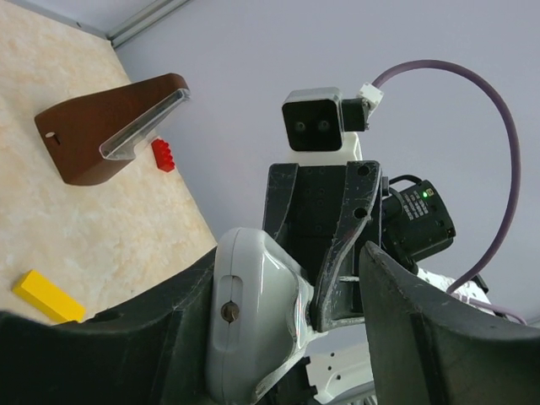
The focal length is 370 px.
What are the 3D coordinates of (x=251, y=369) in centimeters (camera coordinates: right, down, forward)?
(-0.5, 4.5, 9.8)

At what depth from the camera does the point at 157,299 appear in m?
0.088

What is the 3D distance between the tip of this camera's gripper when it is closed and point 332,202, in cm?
10.6

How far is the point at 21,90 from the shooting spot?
519 mm

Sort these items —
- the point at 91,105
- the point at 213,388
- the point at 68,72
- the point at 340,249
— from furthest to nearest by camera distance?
1. the point at 68,72
2. the point at 91,105
3. the point at 340,249
4. the point at 213,388

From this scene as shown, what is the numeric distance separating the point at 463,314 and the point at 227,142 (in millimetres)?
806

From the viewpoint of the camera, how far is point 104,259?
20.34 inches

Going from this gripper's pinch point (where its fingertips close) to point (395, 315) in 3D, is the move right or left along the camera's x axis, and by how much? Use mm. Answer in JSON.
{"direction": "right", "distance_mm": 20}

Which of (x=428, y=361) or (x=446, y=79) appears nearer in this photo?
(x=428, y=361)

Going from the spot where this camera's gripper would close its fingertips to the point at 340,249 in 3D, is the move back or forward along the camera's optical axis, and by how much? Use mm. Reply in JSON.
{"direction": "forward", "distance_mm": 43}

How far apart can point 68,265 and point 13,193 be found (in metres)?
0.102

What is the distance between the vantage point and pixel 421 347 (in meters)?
0.071

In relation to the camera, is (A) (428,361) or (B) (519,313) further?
(B) (519,313)

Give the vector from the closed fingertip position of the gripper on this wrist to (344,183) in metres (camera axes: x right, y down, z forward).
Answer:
(0.040, -0.032, 0.099)

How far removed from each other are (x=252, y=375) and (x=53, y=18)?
775 mm

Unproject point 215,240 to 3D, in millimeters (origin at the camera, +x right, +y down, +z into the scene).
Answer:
(-130, 91, 895)

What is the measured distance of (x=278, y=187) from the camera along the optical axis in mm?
249

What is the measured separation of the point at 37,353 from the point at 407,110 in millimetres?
817

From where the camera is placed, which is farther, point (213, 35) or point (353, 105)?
point (213, 35)

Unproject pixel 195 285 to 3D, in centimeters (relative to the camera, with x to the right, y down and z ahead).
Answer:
(-1.9, 2.2, 9.6)

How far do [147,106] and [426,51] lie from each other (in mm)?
578

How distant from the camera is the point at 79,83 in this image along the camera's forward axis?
2.122 ft

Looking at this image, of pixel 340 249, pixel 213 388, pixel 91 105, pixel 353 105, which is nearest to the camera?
pixel 213 388

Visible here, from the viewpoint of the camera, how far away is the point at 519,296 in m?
0.786

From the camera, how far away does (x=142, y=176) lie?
0.688m

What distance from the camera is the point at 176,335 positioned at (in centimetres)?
7.6

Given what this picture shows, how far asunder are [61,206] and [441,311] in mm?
517
